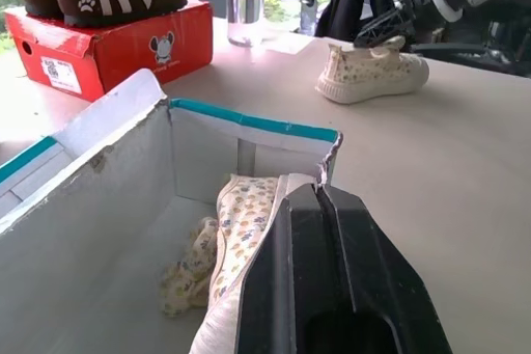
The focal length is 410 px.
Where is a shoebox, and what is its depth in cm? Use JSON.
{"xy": [83, 62], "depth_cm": 44.9}
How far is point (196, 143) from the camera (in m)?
0.306
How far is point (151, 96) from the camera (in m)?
0.298
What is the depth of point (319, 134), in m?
0.277
